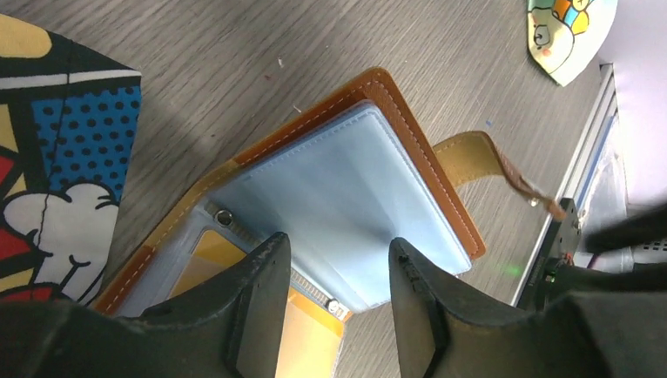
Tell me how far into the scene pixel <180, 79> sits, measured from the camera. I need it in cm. Approx. 12.7 centimeters
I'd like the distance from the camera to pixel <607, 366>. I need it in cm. Approx. 3.0 centimeters
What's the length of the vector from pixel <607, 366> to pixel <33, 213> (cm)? Approx. 12.1 centimeters
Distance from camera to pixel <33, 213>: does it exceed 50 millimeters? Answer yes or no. Yes
